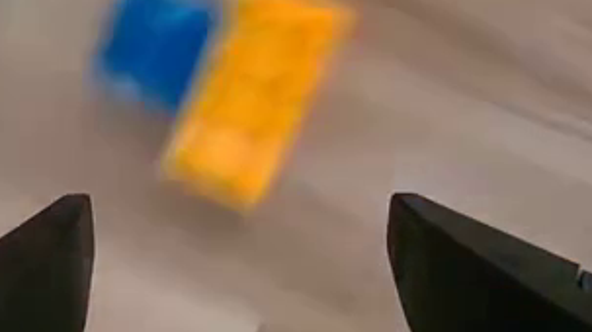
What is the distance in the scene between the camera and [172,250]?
0.740ft

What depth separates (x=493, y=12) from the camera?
199 millimetres

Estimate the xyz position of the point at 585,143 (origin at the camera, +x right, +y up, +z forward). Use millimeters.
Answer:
(86, 8, 209)

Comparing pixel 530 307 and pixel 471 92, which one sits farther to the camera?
pixel 471 92

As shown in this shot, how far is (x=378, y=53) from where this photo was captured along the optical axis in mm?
204

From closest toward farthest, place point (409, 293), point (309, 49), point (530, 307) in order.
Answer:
point (530, 307) → point (409, 293) → point (309, 49)

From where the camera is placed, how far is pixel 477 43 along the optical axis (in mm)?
202

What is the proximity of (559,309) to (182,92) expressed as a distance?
0.141 meters

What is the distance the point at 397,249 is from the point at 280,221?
11.5 centimetres

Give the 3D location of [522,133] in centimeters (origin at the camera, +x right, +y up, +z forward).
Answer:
(6.8, 1.1, 20.9)

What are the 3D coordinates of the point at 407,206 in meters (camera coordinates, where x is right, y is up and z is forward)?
(0.017, -0.006, 0.105)

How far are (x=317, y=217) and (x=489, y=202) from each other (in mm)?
54

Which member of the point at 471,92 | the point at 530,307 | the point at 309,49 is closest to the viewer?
the point at 530,307

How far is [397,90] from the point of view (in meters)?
0.207

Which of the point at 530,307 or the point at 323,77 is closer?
the point at 530,307

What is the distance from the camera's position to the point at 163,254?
0.742 ft

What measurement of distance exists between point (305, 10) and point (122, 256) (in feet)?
0.365

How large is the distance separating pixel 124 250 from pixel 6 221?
0.152ft

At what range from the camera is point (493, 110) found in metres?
0.208

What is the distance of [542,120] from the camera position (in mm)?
208

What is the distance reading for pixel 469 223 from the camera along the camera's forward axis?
0.324 ft

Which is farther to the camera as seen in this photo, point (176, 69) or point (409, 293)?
point (176, 69)

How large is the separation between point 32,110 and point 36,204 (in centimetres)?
3.5
